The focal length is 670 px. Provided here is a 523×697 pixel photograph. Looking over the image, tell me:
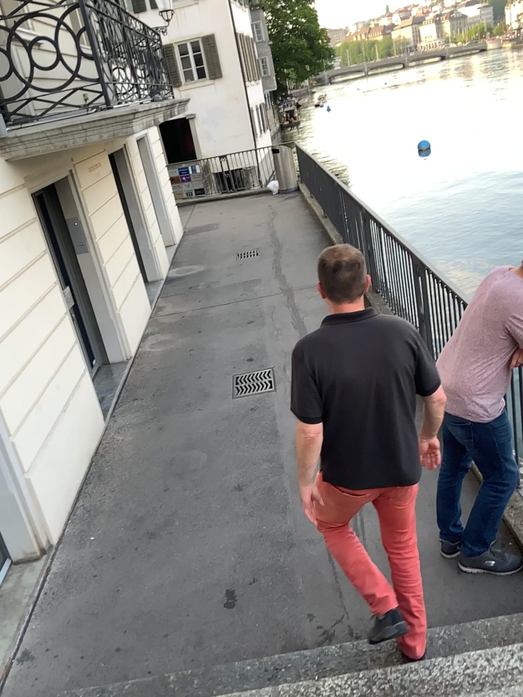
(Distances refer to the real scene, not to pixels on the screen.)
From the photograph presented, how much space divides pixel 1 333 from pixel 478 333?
2.99 m

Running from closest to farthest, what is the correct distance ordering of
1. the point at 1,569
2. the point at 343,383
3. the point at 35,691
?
the point at 343,383 < the point at 35,691 < the point at 1,569

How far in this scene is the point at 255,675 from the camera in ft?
9.91

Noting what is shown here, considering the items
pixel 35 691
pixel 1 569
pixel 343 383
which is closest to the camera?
pixel 343 383

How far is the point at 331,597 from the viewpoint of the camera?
357 centimetres

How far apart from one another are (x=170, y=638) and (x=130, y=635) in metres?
0.25

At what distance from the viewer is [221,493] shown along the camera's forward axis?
4.72 meters

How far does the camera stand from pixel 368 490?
2.57m

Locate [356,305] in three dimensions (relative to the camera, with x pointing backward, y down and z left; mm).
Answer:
(-2403, -156, -340)

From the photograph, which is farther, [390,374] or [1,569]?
[1,569]

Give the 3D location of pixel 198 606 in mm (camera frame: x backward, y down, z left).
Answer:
(-3698, 1429, 345)

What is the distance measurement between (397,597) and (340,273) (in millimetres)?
1461

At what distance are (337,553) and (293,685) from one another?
0.57 m

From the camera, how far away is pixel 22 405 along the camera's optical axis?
4493mm

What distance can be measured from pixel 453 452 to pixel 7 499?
276 centimetres

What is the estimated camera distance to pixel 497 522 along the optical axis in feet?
12.2

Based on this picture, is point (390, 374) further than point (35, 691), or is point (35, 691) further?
point (35, 691)

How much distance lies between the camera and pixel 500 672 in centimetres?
254

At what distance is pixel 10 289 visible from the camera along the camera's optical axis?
4.64 metres

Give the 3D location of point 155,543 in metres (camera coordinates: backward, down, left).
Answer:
(-4.31, 1.26, 0.69)

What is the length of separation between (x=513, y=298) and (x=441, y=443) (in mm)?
882

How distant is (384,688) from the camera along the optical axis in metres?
2.56
